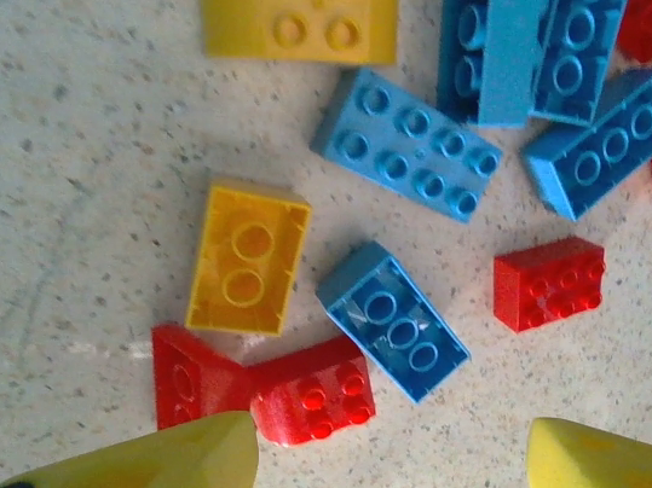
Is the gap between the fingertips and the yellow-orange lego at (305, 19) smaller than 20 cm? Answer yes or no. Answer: Yes.
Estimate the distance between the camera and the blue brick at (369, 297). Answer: In camera coordinates, the blue brick at (369, 297) has a depth of 17.4 cm.
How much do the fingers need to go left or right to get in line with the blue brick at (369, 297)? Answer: The TCP must translate sideways to align with the blue brick at (369, 297), by 0.8 cm left.
